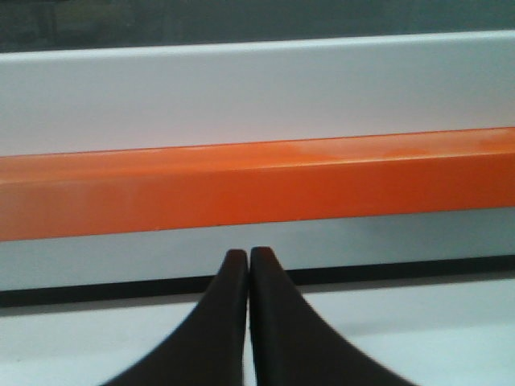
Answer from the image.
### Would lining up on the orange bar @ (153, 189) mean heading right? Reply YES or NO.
NO

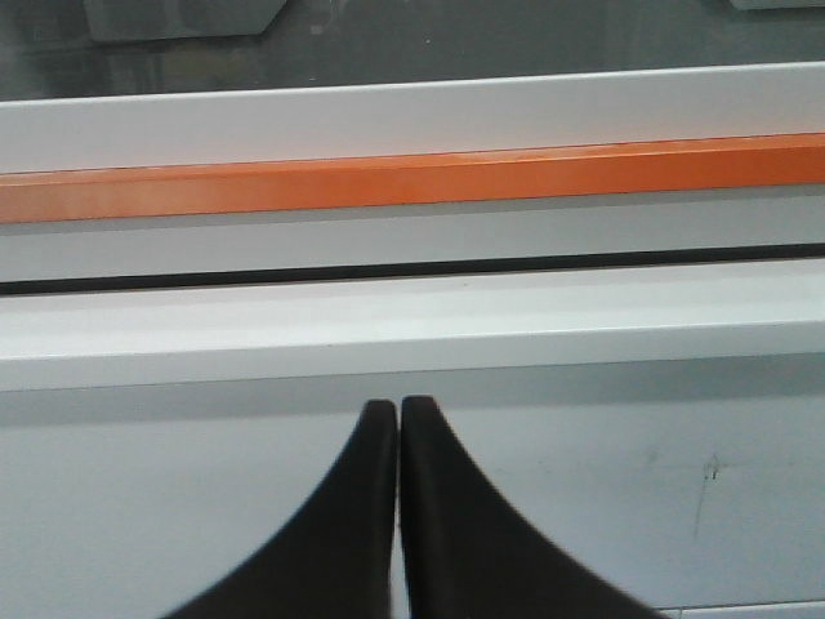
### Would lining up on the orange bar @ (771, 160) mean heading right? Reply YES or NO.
YES

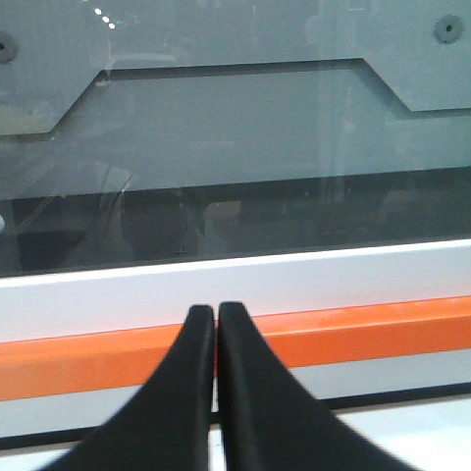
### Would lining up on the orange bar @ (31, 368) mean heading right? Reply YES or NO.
NO

